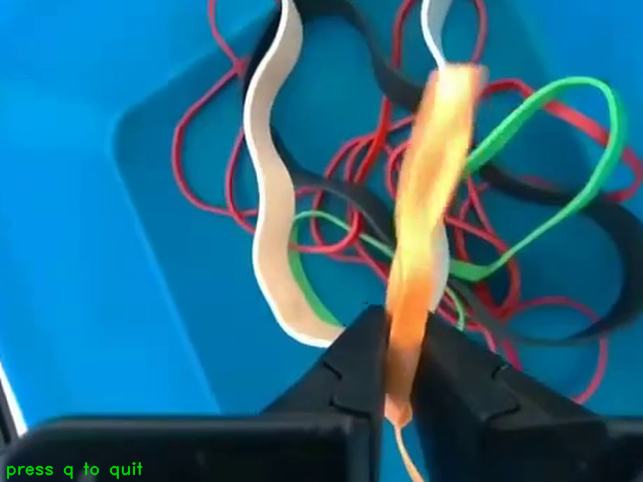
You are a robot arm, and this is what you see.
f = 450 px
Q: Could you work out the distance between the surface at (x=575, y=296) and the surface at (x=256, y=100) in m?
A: ~0.117 metres
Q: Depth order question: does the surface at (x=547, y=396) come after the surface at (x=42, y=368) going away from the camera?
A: nope
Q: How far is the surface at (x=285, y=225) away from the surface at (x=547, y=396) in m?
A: ~0.102 metres
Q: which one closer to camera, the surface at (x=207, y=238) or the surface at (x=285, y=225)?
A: the surface at (x=285, y=225)
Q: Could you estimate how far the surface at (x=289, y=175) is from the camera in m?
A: ~0.151 metres
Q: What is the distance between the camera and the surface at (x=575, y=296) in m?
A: ~0.135 metres
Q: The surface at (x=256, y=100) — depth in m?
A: ~0.141 metres
